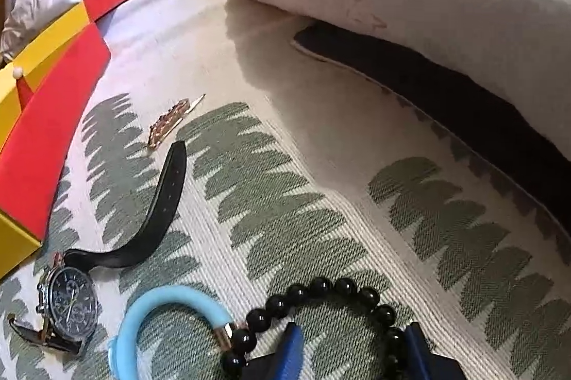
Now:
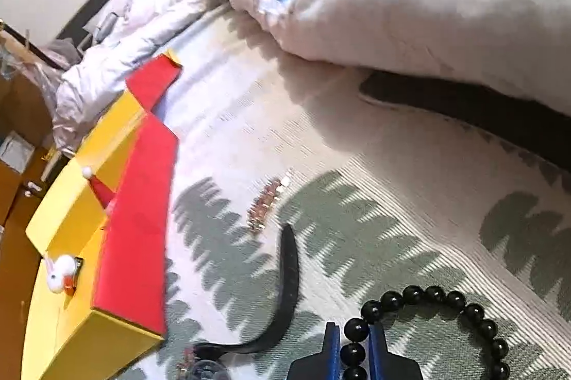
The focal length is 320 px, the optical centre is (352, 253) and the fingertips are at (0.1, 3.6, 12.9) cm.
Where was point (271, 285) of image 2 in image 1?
[150, 200]
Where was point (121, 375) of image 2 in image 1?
[1, 286]
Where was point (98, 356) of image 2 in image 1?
out of view
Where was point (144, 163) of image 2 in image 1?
[71, 69]
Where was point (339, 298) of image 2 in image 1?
[212, 222]
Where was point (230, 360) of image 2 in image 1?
[99, 274]
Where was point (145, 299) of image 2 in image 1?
[34, 203]
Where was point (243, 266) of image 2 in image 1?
[131, 181]
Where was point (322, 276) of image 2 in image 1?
[201, 198]
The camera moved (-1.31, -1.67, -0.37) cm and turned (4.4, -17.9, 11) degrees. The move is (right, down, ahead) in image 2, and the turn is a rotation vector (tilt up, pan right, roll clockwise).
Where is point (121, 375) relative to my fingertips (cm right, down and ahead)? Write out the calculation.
Match in image 1: (1, 286)
Lens distortion: too large to triangulate
Depth ≈ 19.0 cm
Right of the camera ≈ -18.2 cm
Down from the camera ≈ 9.6 cm
Offset = (right, down, depth) - fingertips = (-18.2, 9.6, 19.0) - (0.1, 3.6, 12.9) = (-18.3, 6.0, 6.1) cm
Is that point where the fingertips would close? no
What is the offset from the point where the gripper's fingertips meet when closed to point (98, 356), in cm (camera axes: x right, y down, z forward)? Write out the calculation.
Match in image 1: out of view, so can't triangulate
Depth ≈ 16.3 cm
Right of the camera ≈ -17.8 cm
Down from the camera ≈ 7.2 cm
Offset = (right, down, depth) - fingertips = (-17.8, 7.2, 16.3) - (0.1, 3.6, 12.9) = (-17.9, 3.6, 3.4) cm
Is that point where the fingertips would close? no
